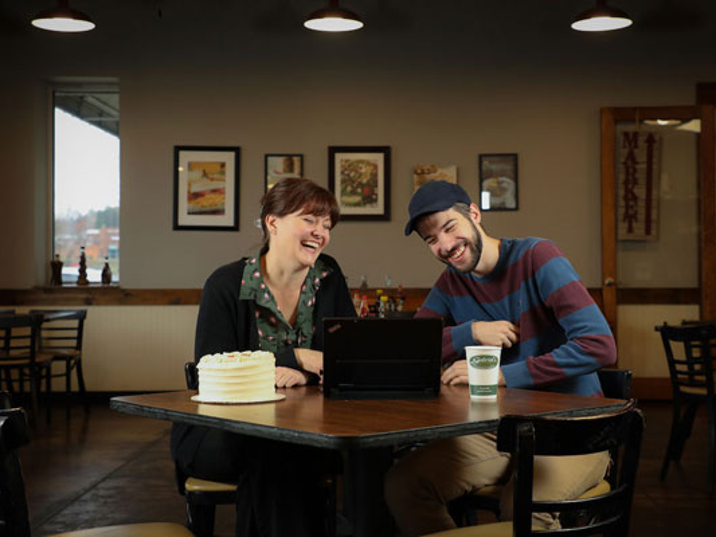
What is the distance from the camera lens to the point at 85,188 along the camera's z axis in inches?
305

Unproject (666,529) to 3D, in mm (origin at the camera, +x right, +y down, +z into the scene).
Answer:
(1299, 1098, 3640)

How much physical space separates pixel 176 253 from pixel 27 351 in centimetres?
145

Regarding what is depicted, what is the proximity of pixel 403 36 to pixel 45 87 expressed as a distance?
320cm

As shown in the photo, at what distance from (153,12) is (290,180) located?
5.48m

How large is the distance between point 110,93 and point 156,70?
1.92 ft

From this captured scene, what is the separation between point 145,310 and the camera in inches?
291

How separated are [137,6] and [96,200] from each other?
1.75m

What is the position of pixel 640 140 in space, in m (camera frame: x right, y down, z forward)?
(2.35, -1.07, 7.22)

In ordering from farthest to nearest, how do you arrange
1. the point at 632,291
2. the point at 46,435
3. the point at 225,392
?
1. the point at 632,291
2. the point at 46,435
3. the point at 225,392

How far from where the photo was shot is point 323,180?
7.42 m

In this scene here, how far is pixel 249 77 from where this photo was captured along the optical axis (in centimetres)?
747

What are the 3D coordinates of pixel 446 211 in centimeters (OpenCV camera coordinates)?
(26, -17, 252)

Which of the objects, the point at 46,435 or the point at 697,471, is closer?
the point at 697,471

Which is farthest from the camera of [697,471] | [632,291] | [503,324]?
[632,291]

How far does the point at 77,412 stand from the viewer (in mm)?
6914

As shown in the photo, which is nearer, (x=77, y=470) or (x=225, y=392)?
(x=225, y=392)

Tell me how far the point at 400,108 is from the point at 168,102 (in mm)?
2015

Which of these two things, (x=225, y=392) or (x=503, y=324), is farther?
(x=503, y=324)

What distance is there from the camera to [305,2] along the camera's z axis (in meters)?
7.43

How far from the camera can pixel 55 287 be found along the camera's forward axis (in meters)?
7.44

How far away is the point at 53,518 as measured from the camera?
12.4 ft

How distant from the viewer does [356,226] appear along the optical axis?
24.4 ft
